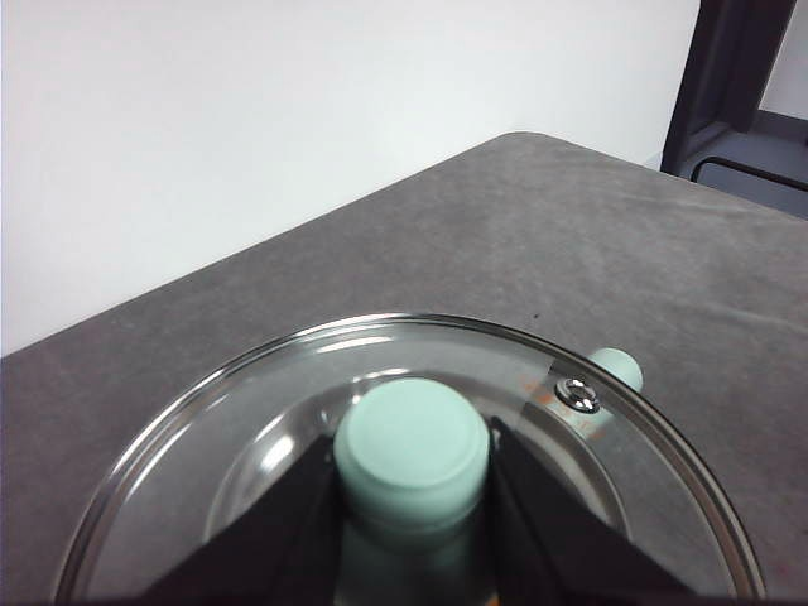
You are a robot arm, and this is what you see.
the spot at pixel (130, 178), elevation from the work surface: 113 mm.
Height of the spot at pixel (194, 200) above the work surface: 72 mm.
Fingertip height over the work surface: 240 mm.
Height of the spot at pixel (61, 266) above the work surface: 57 mm.
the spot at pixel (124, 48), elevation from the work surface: 214 mm.
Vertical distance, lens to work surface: 339 mm.
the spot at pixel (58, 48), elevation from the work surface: 223 mm.
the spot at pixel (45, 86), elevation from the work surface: 200 mm.
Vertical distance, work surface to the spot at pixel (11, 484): 0 mm.
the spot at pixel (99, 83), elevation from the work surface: 193 mm.
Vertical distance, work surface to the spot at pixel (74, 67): 209 mm.
